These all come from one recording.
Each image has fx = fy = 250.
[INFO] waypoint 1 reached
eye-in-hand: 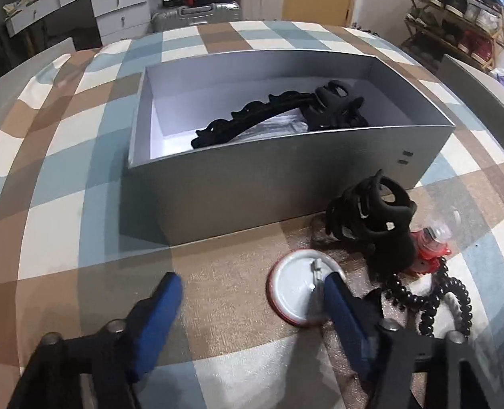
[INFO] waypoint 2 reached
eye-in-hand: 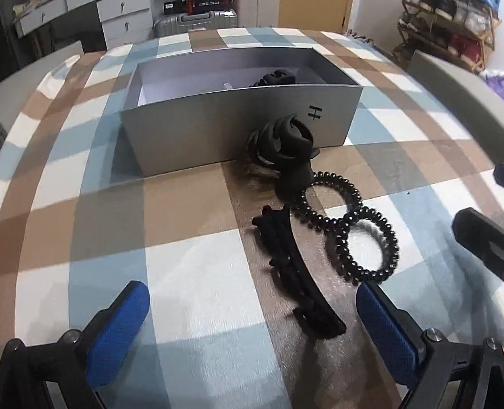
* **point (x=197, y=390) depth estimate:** 10.2 centimetres
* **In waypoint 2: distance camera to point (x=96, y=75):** 32.5 centimetres
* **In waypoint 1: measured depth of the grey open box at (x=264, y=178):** 10.6 centimetres
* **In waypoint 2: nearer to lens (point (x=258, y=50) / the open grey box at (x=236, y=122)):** the open grey box at (x=236, y=122)
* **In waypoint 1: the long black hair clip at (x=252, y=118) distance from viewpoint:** 16.7 centimetres
